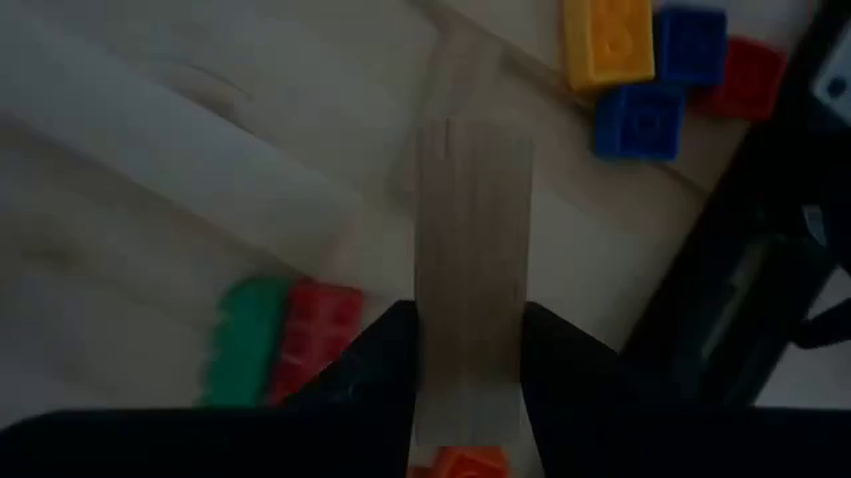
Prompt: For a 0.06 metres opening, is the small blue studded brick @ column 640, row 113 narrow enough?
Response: yep

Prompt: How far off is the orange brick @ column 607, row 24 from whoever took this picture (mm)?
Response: ~188 millimetres

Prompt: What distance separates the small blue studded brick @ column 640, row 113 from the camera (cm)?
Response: ~19.7 centimetres

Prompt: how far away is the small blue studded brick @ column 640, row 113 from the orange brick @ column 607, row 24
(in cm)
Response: ~4.2 centimetres

